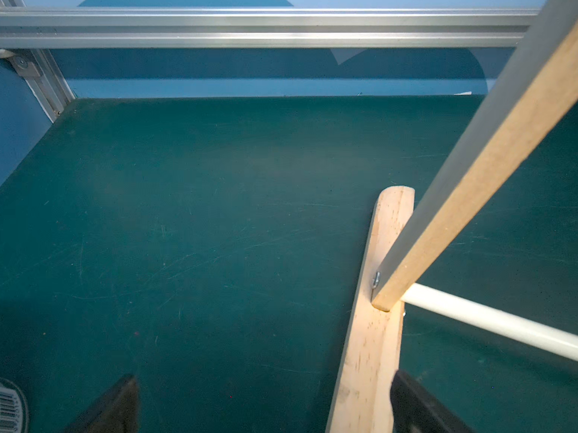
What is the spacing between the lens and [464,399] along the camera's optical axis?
0.489 ft

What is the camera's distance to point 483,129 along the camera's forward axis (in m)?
0.087

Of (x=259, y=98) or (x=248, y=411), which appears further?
(x=259, y=98)

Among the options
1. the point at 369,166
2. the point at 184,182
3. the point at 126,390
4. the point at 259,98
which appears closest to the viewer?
the point at 126,390

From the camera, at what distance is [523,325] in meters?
0.155

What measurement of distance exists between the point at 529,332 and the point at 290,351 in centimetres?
13.5

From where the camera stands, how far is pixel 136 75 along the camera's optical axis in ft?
1.116

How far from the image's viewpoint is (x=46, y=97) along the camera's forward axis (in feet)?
1.009

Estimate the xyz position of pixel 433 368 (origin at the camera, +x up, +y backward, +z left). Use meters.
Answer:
(-0.086, -0.157, -0.086)

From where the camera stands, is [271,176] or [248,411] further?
[271,176]

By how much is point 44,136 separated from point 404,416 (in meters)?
0.422

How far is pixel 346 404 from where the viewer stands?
0.426 feet

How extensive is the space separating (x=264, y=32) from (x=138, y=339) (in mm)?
316

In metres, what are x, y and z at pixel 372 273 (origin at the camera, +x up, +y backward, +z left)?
(-0.038, -0.180, -0.057)

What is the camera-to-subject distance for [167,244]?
199 mm

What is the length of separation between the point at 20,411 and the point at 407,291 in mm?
232

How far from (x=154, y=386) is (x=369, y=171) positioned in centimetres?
24.8

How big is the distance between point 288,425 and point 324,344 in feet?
0.155

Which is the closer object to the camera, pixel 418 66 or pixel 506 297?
pixel 506 297

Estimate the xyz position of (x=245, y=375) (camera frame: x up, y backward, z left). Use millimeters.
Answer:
(-90, -146, 27)

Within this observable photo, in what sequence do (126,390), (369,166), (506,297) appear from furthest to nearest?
1. (369,166)
2. (506,297)
3. (126,390)

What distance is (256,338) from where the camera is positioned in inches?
6.30

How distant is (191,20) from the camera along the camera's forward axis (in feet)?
0.903
